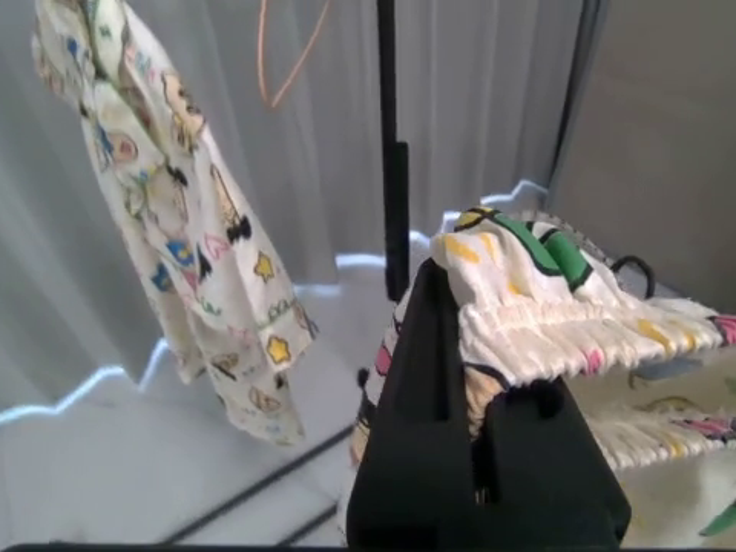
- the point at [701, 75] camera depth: 1.21m
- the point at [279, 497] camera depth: 1.07m
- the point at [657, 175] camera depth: 1.39m
